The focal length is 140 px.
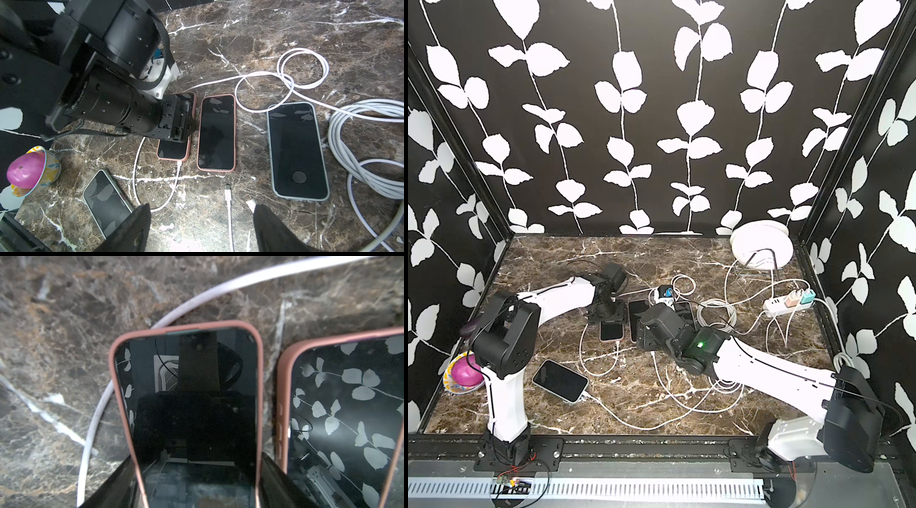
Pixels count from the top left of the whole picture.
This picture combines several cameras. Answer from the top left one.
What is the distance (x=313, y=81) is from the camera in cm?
26.8

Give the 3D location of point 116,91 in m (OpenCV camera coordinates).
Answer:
(-0.085, -0.036, 0.147)

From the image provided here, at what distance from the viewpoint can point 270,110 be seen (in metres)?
0.265

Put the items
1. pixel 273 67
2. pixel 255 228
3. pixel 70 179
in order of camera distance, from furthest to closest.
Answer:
1. pixel 70 179
2. pixel 273 67
3. pixel 255 228

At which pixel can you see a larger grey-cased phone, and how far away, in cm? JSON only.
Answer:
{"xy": [297, 150], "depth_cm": 23.2}

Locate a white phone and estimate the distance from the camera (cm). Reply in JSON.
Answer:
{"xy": [107, 201], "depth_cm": 31.2}

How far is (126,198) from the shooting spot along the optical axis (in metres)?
0.311

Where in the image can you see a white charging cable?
(179,165)

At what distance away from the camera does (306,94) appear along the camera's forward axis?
0.265 m

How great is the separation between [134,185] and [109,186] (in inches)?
2.43

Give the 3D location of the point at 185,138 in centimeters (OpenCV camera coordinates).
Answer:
(-2.3, 1.5, 24.1)

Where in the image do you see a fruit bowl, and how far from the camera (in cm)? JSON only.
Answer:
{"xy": [51, 165], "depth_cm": 36.3}

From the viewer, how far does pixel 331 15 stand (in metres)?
0.298

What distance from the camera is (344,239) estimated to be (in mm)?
191

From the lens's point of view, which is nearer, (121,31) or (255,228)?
(255,228)

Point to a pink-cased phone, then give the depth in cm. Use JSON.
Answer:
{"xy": [174, 150], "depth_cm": 30.3}

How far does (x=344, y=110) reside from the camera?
0.224 m

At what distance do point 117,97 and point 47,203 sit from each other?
452 millimetres

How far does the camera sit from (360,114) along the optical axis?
22.8 cm

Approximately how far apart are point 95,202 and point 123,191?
69 mm

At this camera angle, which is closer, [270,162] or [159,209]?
[270,162]

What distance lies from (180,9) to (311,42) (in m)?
0.397
